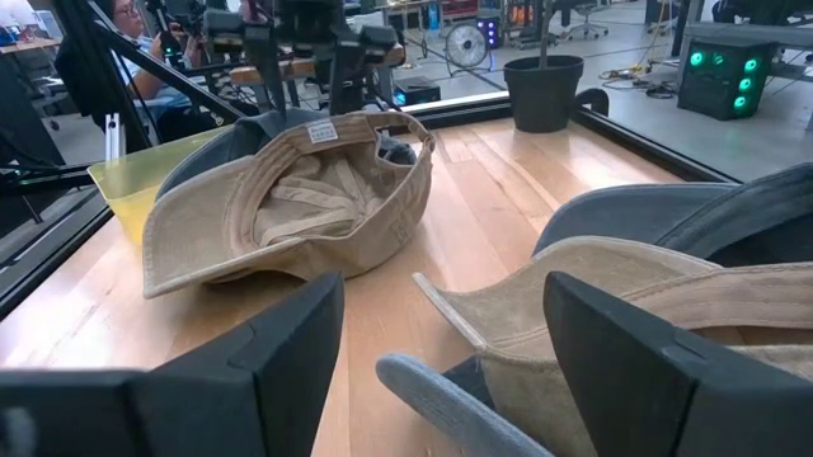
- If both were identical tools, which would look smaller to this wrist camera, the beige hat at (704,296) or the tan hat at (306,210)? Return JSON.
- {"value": "the tan hat"}
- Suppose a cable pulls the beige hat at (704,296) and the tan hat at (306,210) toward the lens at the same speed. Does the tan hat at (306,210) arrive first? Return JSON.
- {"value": "no"}
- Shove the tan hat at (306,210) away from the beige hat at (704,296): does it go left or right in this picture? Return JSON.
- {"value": "left"}
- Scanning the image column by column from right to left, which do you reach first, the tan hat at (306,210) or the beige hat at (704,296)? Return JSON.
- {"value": "the beige hat"}
